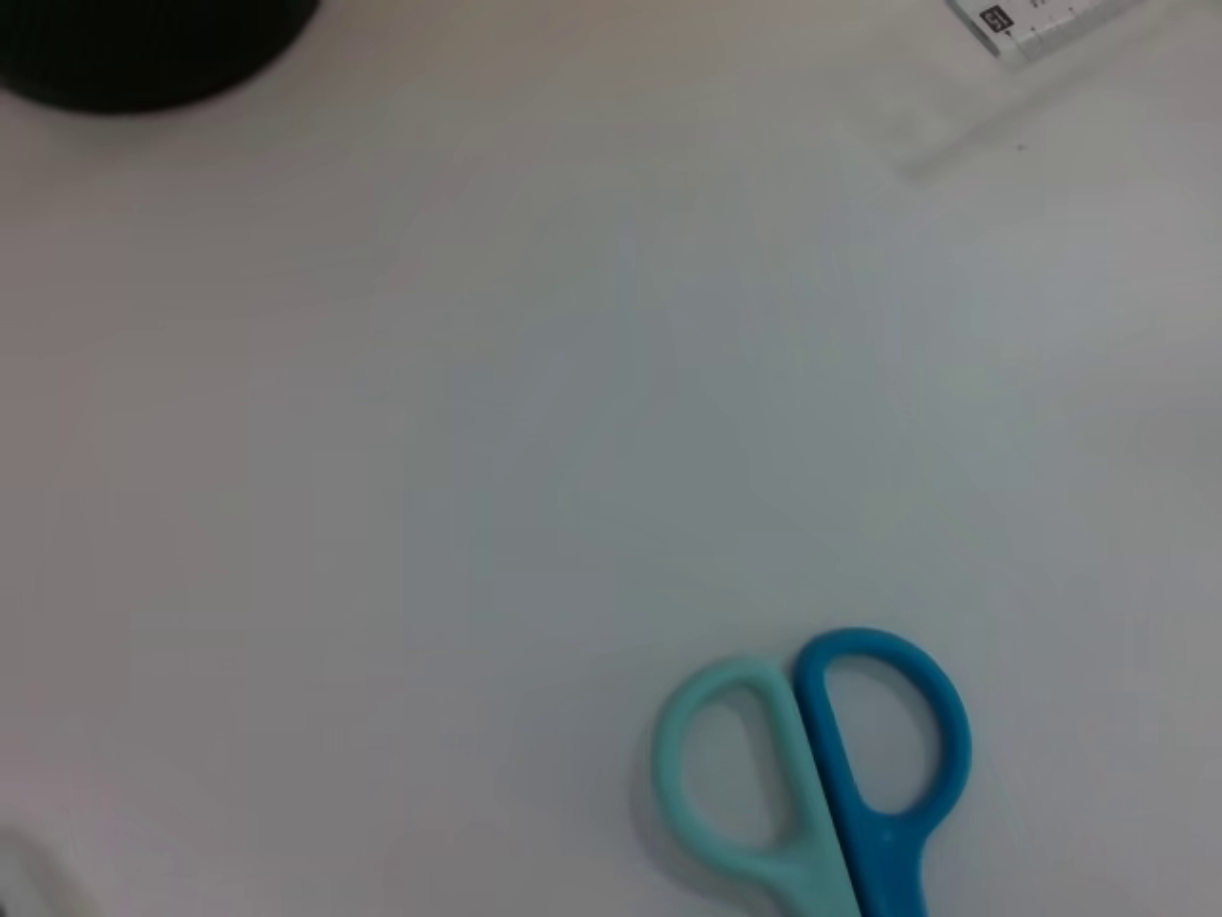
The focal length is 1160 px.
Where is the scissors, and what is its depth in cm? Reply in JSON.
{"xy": [850, 854], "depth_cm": 18.8}
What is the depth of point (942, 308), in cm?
21.7
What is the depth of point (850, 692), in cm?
19.8
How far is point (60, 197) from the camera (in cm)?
21.2
